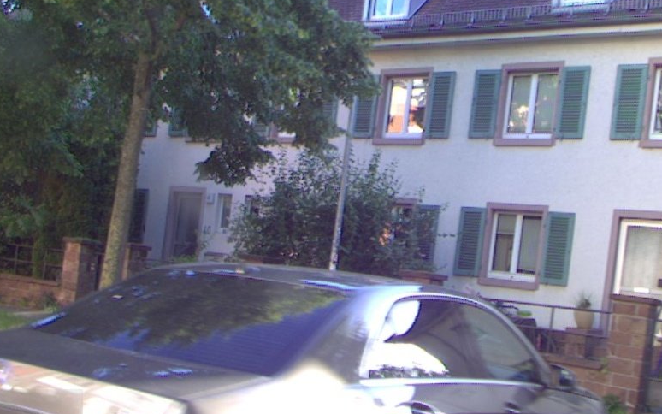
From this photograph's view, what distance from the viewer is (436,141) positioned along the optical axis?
17.8 metres

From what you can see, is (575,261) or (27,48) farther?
(575,261)

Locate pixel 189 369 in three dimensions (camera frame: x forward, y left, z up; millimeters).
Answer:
(2933, 489, -547)

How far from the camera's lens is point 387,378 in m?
3.35

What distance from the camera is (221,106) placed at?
1511 cm

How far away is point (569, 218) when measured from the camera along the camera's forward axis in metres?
15.8

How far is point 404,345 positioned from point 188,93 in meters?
11.3

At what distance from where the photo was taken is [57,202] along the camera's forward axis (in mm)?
18854

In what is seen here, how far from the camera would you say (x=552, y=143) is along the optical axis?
53.5ft

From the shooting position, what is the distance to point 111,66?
1299 centimetres

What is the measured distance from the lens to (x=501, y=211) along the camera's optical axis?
666 inches

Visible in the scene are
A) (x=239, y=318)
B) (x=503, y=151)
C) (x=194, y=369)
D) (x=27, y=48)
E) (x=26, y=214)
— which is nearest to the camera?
(x=194, y=369)

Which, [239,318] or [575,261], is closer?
[239,318]

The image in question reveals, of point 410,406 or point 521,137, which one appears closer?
point 410,406

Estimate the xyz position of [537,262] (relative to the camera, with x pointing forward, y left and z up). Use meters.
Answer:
(16.30, -4.06, -1.04)

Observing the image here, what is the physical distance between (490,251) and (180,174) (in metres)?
8.98

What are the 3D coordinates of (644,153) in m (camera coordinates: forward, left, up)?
(15.24, -5.73, 0.94)

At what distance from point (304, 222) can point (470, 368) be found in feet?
40.6

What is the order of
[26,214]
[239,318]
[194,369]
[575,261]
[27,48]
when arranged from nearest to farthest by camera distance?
[194,369] < [239,318] < [27,48] < [575,261] < [26,214]

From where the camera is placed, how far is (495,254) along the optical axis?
17.1m

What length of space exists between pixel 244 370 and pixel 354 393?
1.41 feet

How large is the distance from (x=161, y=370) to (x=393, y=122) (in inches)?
750

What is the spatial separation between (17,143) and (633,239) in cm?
1066
